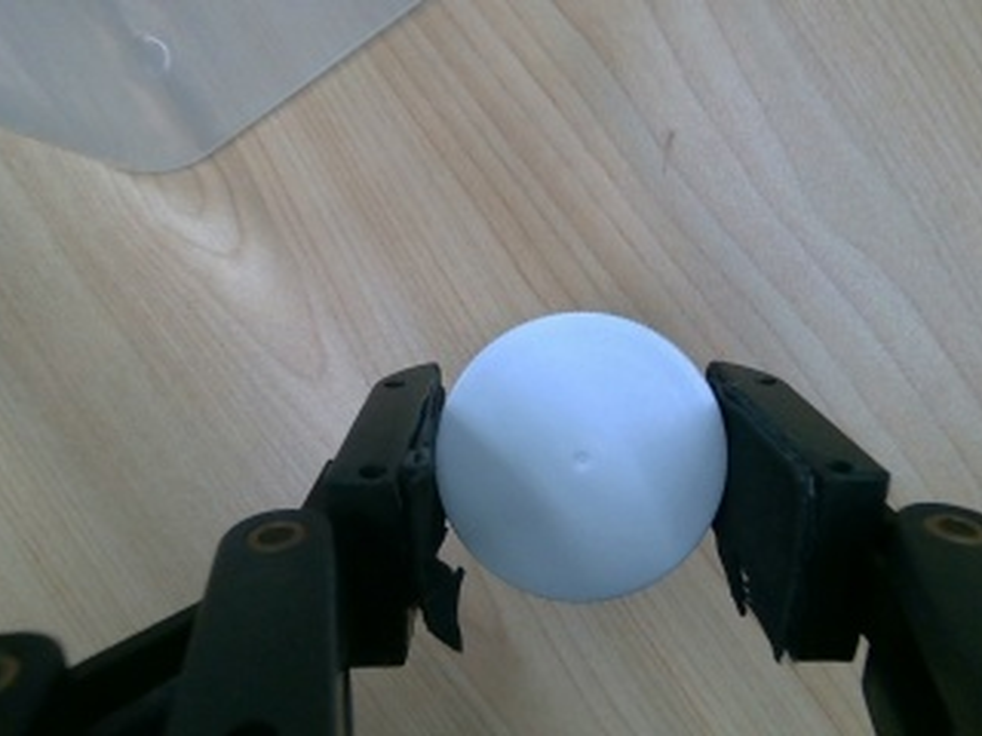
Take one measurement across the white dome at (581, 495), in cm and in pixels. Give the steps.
True span ≈ 3.8 cm
Edges: (581, 314), (581, 599)
Apparent span = 599 - 314 = 285 px
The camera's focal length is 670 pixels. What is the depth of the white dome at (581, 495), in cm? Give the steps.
Distance = focal length * true span / apparent span = 670 * 3.8 / 285 = 8.9 cm
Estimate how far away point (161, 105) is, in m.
0.16
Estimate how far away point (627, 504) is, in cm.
8.6
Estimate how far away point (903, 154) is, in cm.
15.7
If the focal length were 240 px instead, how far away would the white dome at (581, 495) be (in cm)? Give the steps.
Distance = focal length * true span / apparent span = 240 * 3.8 / 285 = 3.2 cm
